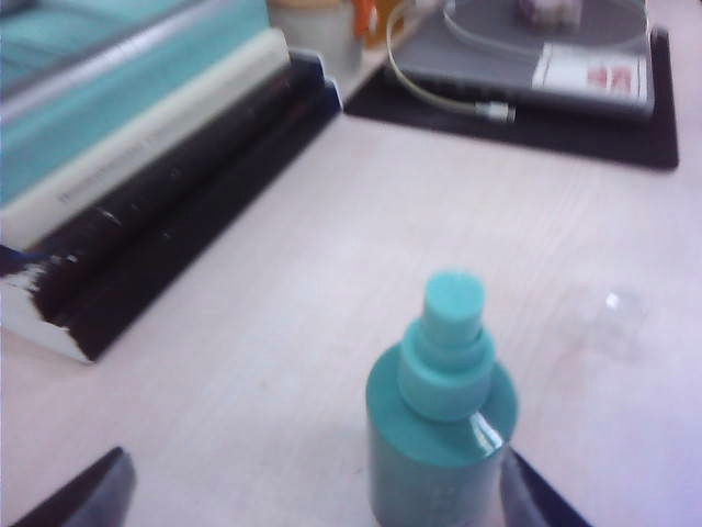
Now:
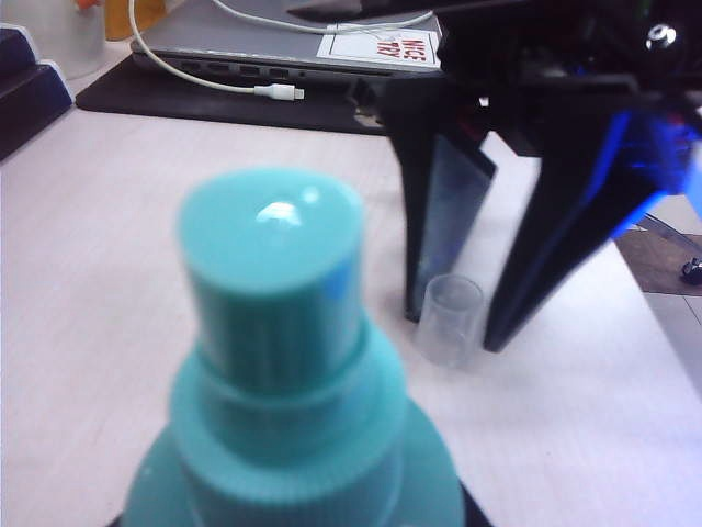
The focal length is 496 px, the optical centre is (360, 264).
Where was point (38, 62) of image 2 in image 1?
[325, 79]
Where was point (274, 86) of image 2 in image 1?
[491, 103]
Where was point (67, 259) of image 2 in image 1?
[347, 228]
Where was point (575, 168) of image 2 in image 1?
out of view
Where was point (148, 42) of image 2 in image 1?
[397, 61]
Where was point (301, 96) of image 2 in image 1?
[512, 117]
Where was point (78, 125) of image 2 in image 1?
[344, 128]
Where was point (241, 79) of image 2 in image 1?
[465, 95]
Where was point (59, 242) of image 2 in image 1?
[341, 215]
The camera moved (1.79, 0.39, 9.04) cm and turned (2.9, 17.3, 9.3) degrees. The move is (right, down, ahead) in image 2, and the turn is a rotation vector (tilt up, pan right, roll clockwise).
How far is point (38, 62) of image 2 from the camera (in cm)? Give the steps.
In image 1: (325, 79)
Lens distortion: small
Without the rotation = (325, 79) rotated by (-2.9, -17.3, -9.3) degrees = (139, 115)
Disparity in x = 139 - 38 = 101 px
Pixels from centre = 139 - 360 = -221 px
Depth = (focal length · move right - pixels from centre · move ahead) / disparity = (496 · 1.79 - (-221) · 9.04) / 101 = (887.84 - (-1997.84)) / 101 = 2885.68 / 101 = 28.6 cm
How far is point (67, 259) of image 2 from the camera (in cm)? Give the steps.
In image 1: (347, 228)
Lens distortion: small
Without the rotation = (347, 228) rotated by (-2.9, -17.3, -9.3) degrees = (188, 267)
Disparity in x = 188 - 67 = 121 px
Pixels from centre = 188 - 360 = -172 px
Depth = (focal length · move right - pixels from centre · move ahead) / disparity = (496 · 1.79 - (-172) · 9.04) / 121 = (887.84 - (-1554.88)) / 121 = 2442.72 / 121 = 20.2 cm
